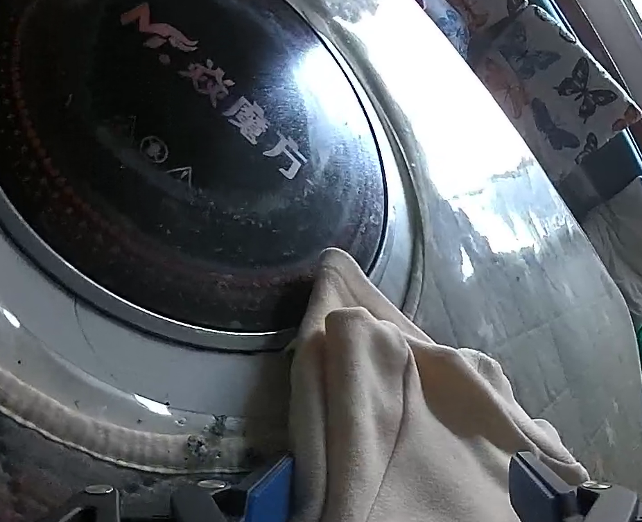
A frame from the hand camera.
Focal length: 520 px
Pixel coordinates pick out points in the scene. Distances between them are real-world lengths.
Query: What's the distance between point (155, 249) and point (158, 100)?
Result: approximately 6.9cm
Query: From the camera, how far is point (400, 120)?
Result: approximately 34.4cm
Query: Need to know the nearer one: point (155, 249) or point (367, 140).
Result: point (155, 249)
